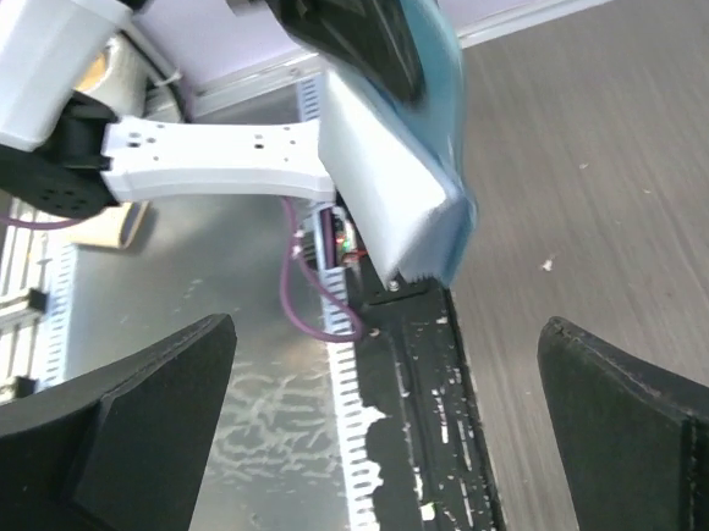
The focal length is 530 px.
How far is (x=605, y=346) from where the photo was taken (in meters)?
0.113

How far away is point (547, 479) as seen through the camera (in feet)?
1.452

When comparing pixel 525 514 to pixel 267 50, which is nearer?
pixel 525 514

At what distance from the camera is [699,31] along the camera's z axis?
56.5cm

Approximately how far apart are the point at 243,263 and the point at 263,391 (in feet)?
0.521

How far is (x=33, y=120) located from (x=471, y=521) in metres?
0.463

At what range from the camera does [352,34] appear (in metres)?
0.198

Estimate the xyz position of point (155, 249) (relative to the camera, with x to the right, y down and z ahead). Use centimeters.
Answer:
(-25.1, -2.0, 69.1)

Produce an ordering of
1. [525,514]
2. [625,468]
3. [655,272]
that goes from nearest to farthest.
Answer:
[625,468] → [525,514] → [655,272]

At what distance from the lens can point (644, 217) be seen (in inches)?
19.81

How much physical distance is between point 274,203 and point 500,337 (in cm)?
32.1

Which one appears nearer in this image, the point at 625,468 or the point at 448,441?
the point at 625,468

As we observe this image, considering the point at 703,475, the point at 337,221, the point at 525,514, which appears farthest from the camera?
the point at 337,221

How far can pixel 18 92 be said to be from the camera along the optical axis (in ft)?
1.194

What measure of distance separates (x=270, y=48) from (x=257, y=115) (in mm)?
101

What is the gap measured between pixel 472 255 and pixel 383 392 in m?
0.168

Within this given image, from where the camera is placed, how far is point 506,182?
570 millimetres

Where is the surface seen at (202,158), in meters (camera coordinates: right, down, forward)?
(-0.128, -0.091, 0.457)

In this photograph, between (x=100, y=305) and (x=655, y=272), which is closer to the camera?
(x=655, y=272)

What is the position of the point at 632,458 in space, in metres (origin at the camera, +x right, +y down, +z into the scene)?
(0.048, 0.034, 0.088)

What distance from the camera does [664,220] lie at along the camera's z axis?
49.6 cm

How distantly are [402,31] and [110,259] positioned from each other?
0.632 m

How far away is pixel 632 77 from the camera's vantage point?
22.43 inches
